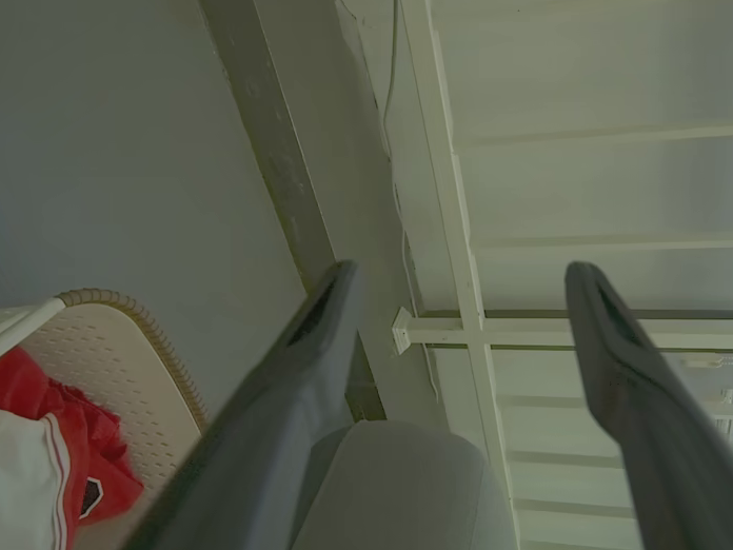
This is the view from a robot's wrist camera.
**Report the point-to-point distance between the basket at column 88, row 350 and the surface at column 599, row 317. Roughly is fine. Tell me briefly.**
45 centimeters or so.

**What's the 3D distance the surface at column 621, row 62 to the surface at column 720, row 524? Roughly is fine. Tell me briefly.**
~96 centimeters

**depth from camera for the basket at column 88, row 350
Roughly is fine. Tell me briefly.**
45 centimeters.

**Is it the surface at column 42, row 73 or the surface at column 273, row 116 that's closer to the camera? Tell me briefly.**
Pretty sure it's the surface at column 42, row 73.

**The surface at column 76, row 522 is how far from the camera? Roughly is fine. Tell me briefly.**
About 46 centimeters from the camera.

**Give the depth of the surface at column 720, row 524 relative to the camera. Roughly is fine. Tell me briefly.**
6 centimeters from the camera.

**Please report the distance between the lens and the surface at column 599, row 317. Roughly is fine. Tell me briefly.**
Somewhere near 9 centimeters.

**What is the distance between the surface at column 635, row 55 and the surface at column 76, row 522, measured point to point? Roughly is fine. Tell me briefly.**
98 centimeters or so.

